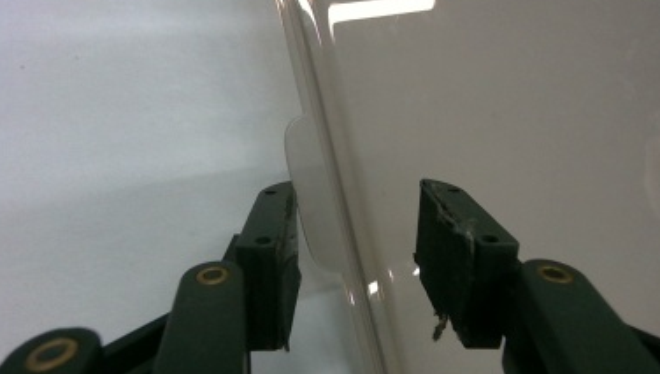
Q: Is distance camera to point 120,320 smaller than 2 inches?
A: No.
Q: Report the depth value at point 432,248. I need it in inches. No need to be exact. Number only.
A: 3
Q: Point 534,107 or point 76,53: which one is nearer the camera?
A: point 76,53
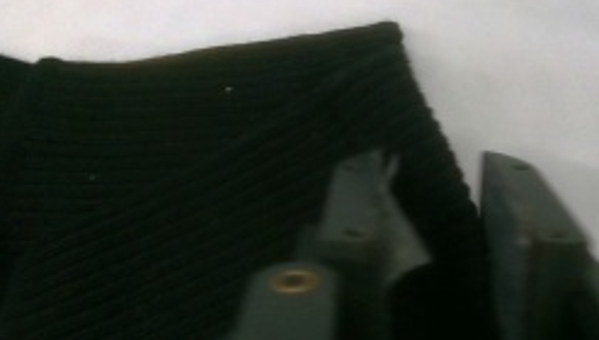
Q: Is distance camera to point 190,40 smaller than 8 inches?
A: Yes.
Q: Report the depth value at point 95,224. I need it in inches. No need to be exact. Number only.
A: 5
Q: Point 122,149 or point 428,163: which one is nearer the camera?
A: point 428,163
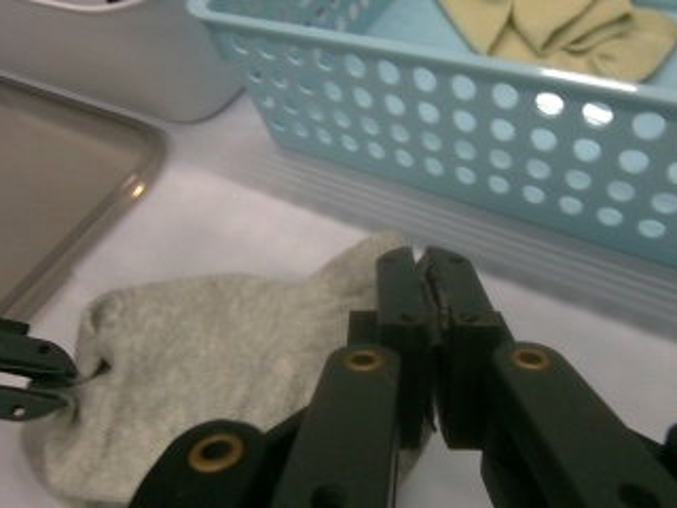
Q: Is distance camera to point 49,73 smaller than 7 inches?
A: No.
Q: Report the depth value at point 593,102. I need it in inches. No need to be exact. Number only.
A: 5
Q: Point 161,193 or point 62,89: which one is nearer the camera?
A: point 161,193
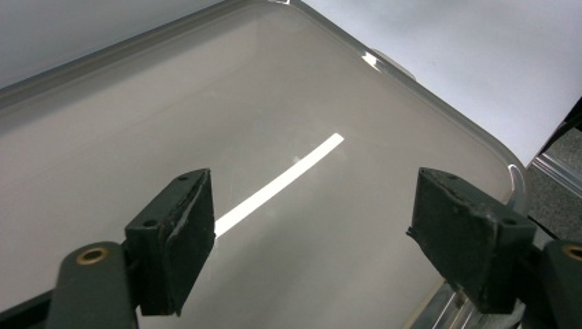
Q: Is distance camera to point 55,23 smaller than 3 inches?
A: No.
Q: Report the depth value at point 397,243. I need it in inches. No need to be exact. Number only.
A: 6
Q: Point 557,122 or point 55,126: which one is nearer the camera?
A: point 55,126
